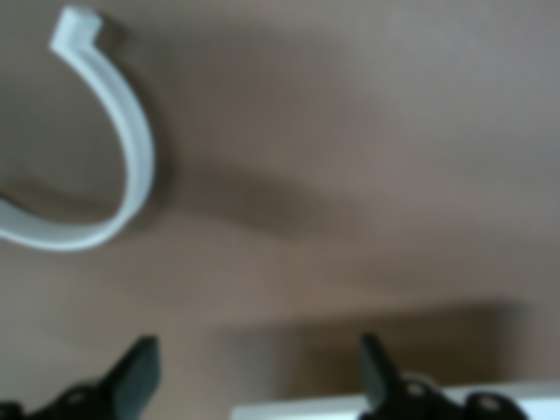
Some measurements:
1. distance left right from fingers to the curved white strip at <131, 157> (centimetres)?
left: 8.6
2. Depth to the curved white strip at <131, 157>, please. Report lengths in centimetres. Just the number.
21.6
